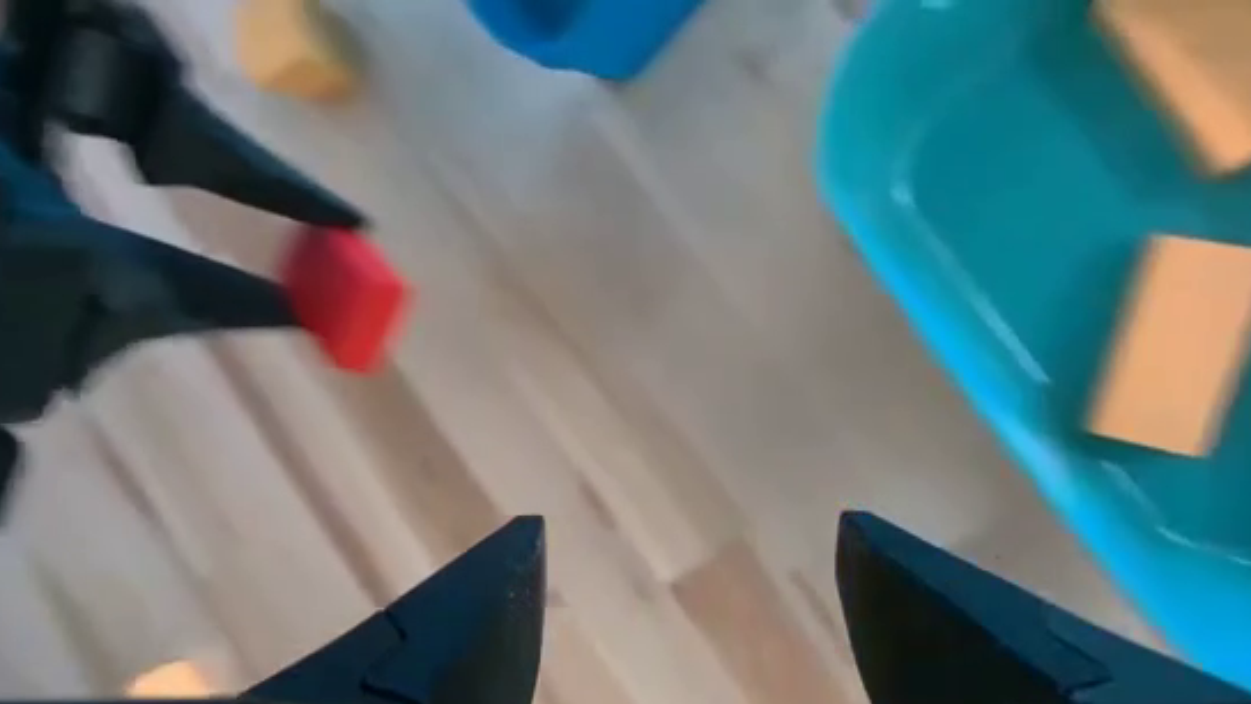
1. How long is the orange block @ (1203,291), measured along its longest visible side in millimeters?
60 millimetres
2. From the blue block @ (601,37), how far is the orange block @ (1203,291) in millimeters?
195 millimetres
